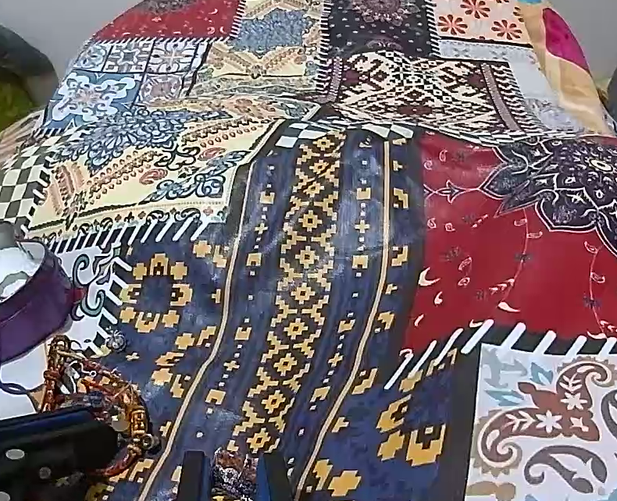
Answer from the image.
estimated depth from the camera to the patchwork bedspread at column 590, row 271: 0.14 m
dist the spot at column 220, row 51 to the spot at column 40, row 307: 0.52 m
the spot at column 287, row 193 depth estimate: 0.24 m
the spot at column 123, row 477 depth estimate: 0.16 m
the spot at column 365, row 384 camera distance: 0.15 m
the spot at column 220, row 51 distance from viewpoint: 0.63 m
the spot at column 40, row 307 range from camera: 0.22 m
